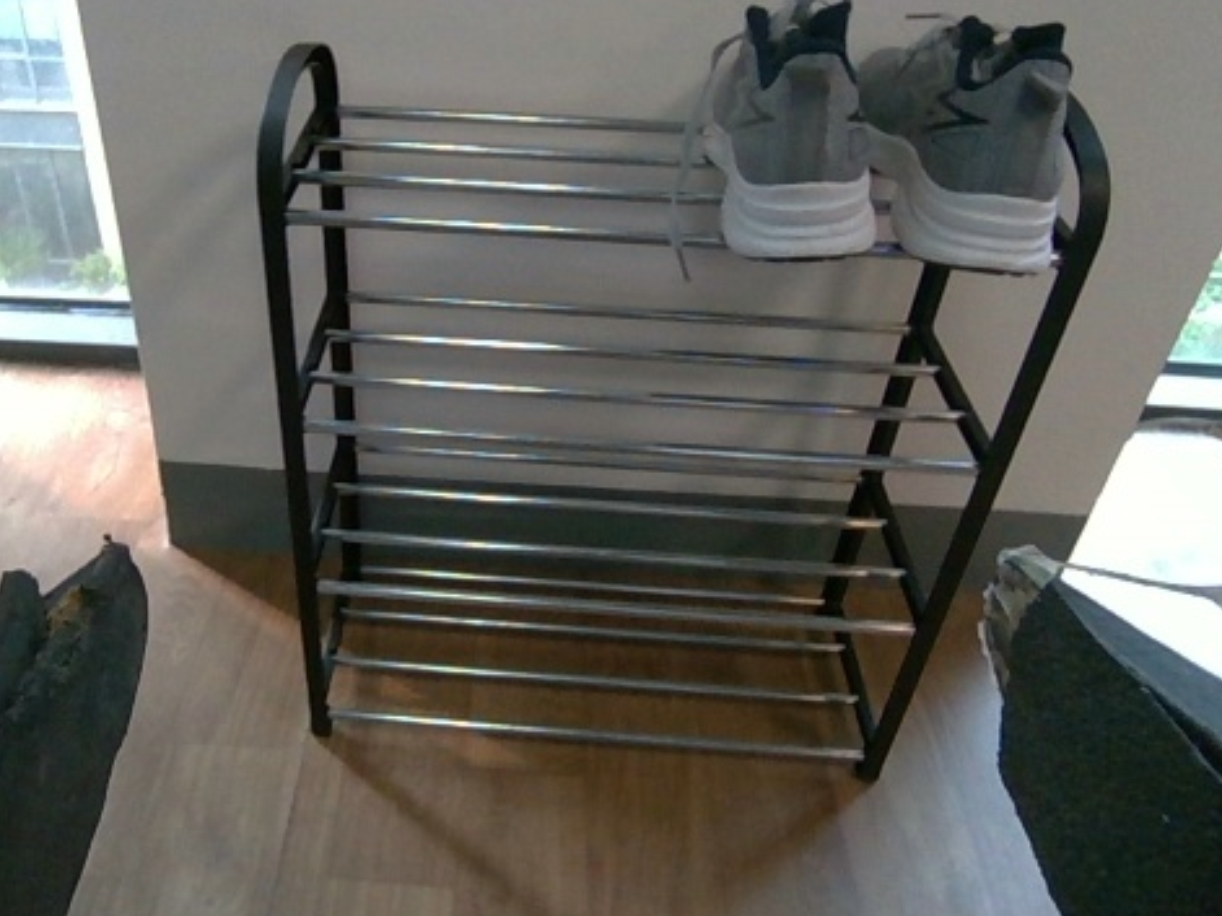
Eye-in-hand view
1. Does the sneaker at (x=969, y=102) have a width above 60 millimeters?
yep
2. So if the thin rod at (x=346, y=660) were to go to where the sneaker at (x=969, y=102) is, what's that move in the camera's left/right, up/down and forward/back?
right 364 millimeters, up 396 millimeters and back 385 millimeters
